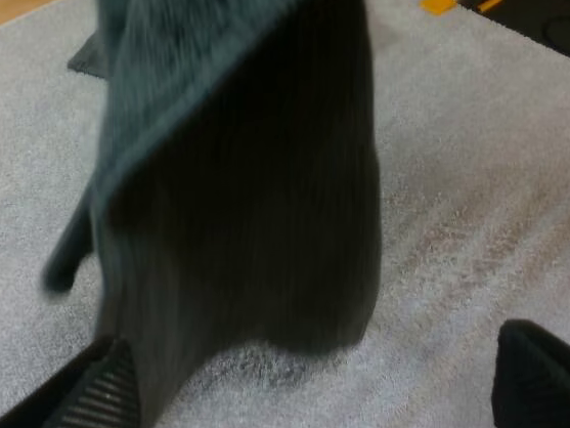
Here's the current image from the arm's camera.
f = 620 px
[INFO] the point at x=455, y=223 distance from the mat at x=482, y=167: 7.0 cm
[INFO] the point at x=476, y=180 compared to the point at x=562, y=67, nearer: the point at x=476, y=180
[INFO] the point at x=397, y=253 distance from the point at x=51, y=215: 25.5 cm
[INFO] distance from the point at x=562, y=67 to the point at x=410, y=146: 20.9 cm
[INFO] farther of the point at x=39, y=114 and the point at x=51, y=215: the point at x=39, y=114
[INFO] depth at the mat at x=482, y=167: 52.1 cm
[INFO] estimated depth of the point at x=455, y=223: 47.9 cm
